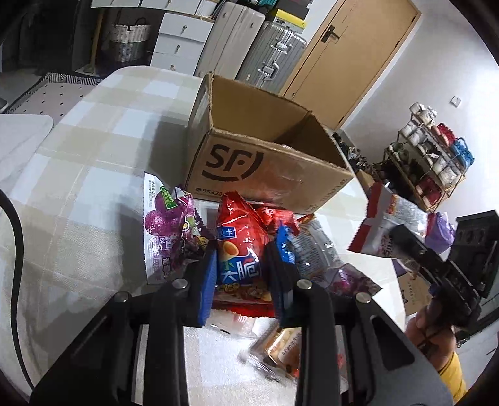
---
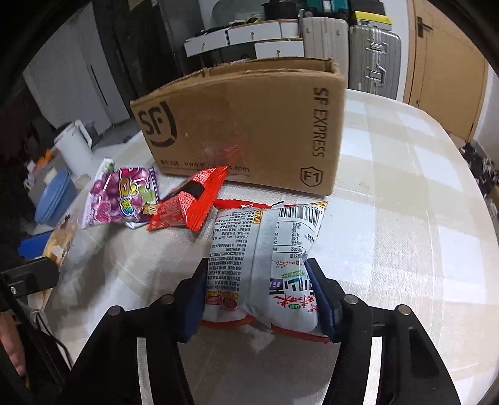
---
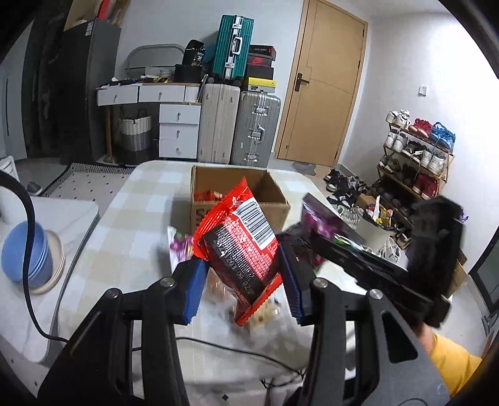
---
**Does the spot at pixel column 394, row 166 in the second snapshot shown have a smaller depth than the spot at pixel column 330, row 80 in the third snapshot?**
yes

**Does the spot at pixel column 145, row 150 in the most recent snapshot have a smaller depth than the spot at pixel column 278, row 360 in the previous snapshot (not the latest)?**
no

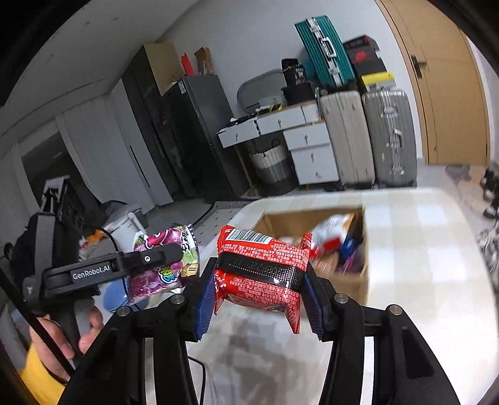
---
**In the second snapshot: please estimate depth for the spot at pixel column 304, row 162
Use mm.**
about 136 millimeters

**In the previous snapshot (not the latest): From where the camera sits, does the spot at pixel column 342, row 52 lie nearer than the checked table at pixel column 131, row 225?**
no

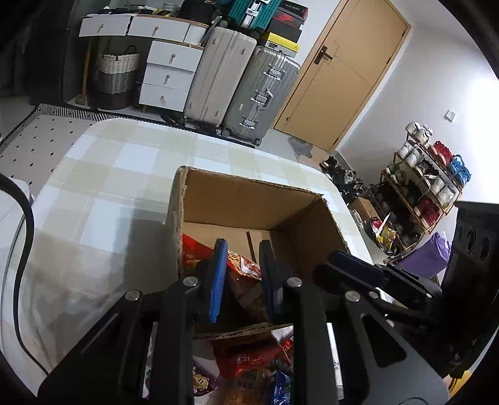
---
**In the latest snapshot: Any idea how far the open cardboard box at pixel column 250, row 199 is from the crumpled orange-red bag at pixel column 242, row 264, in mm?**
about 90 millimeters

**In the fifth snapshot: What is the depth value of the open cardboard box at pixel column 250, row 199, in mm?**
about 246 millimeters

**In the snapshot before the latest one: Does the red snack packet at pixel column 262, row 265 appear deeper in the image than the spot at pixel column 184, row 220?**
no

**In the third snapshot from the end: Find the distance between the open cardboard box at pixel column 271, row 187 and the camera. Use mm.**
about 512 millimeters

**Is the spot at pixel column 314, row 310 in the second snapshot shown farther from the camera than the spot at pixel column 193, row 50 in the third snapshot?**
no

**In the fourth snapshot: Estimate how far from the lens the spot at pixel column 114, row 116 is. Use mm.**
about 2483 millimeters

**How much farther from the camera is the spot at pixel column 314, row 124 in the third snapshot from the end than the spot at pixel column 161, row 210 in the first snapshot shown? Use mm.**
2266 millimeters

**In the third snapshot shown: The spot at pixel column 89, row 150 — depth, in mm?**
about 1520 millimeters

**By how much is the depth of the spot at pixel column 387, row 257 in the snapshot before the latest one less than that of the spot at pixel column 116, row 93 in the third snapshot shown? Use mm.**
978 millimeters

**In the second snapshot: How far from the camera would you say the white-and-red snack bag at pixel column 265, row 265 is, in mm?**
about 90 millimeters

